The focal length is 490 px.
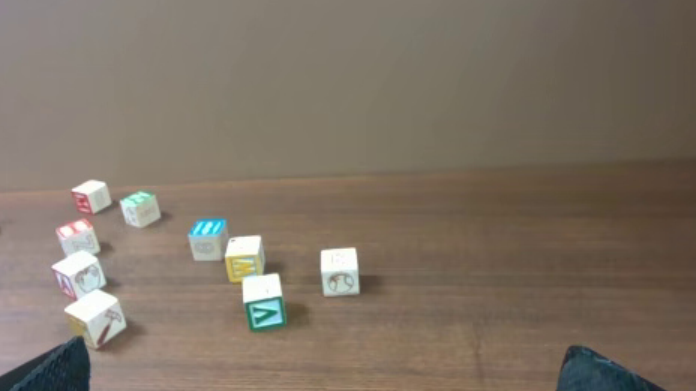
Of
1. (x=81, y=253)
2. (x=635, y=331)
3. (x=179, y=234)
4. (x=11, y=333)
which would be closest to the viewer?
(x=635, y=331)

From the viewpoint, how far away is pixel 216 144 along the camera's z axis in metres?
0.622

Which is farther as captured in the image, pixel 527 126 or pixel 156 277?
pixel 527 126

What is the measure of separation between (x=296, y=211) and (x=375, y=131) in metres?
0.147

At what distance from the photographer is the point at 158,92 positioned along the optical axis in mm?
593

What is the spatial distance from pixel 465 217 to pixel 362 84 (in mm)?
199

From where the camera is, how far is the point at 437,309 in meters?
0.385

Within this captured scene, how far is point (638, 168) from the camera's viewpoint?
0.583m

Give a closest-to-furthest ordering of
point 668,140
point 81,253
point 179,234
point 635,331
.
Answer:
point 635,331 → point 81,253 → point 179,234 → point 668,140

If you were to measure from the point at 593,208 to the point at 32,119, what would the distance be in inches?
26.92

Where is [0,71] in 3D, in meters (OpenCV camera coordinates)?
(-0.439, -0.158, 0.587)

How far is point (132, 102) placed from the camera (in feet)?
1.970

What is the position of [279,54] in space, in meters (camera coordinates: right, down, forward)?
(-0.081, -0.166, 0.567)

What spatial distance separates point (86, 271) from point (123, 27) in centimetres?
30.2

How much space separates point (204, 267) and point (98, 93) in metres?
0.301

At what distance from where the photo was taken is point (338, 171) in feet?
2.074

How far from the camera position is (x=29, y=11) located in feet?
1.816

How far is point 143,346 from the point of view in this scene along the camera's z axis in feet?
1.201

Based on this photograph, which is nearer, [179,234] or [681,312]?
[681,312]

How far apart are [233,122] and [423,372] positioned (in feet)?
1.311

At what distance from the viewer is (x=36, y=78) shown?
0.591 meters

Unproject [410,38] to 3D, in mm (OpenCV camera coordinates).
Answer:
(70, -178, 553)

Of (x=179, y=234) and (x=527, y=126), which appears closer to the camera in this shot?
(x=179, y=234)
